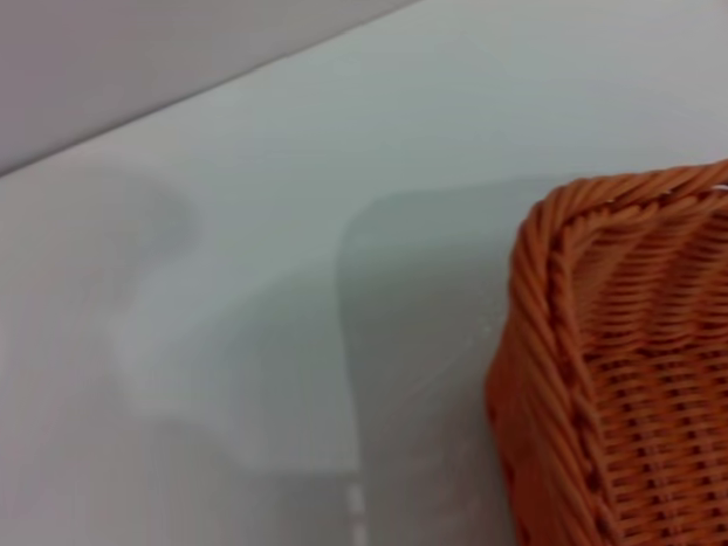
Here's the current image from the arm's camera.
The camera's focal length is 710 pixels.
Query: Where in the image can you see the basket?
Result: 625,382
